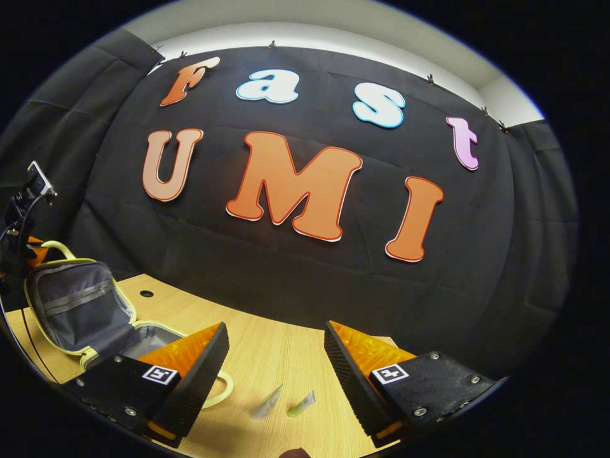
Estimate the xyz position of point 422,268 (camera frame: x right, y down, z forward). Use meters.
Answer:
(0.428, 0.151, 0.635)

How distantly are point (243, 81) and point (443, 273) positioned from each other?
1144 mm

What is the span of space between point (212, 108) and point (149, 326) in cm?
83.9

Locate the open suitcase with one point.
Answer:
[81, 312]

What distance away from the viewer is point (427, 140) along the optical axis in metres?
0.58

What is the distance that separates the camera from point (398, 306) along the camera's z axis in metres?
0.66

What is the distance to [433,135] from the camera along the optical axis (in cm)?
57.2

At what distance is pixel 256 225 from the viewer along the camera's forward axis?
0.63 m

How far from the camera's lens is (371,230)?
0.62 meters

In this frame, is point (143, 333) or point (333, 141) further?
point (333, 141)

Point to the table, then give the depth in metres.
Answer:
[272,350], 0.504 metres

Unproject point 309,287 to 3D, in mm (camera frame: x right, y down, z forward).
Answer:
(20, 218, 656)

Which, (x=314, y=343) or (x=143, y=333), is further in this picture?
(x=314, y=343)

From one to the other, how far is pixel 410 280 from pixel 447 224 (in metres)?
0.27

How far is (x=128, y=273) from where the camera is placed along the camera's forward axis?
661 mm

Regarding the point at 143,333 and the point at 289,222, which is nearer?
the point at 143,333

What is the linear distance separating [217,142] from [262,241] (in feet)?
1.37

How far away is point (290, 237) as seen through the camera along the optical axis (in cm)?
63.0

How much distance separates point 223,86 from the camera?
22.97 inches
